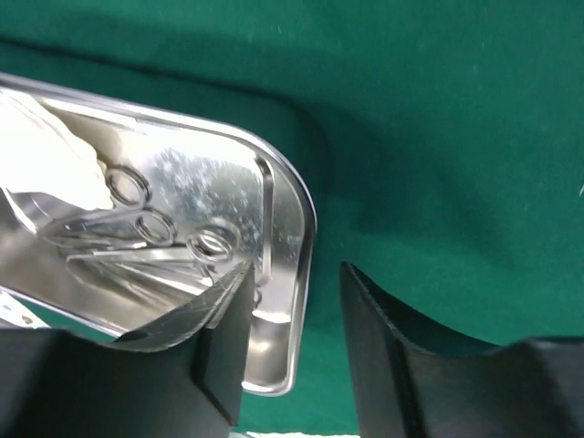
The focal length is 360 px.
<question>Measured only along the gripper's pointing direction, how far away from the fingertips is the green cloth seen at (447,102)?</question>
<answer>2.6 centimeters from the fingertips.</answer>
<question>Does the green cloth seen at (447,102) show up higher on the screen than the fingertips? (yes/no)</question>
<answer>Yes.</answer>
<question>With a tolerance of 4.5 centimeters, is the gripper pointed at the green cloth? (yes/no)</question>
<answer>no</answer>
